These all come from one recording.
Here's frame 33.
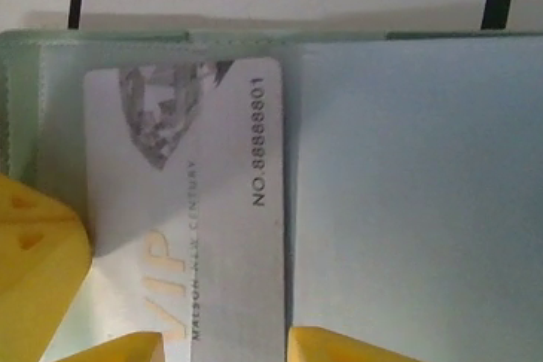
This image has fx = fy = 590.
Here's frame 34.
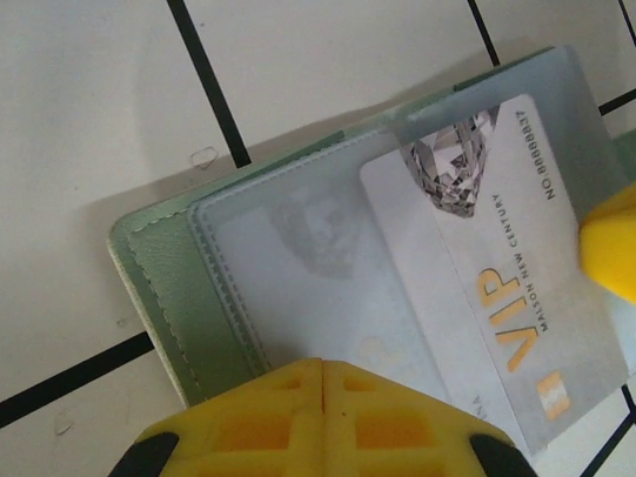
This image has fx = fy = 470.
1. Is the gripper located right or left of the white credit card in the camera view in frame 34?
left
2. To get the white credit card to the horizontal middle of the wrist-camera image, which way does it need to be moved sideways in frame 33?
right
